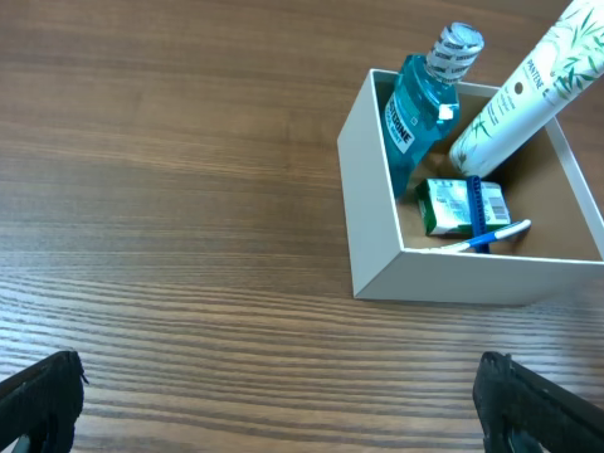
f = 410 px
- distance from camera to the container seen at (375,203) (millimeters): 331
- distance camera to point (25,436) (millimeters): 77
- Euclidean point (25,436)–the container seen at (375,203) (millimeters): 285
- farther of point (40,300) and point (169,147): point (169,147)
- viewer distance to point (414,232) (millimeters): 419
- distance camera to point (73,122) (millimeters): 395
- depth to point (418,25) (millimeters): 602
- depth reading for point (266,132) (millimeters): 442
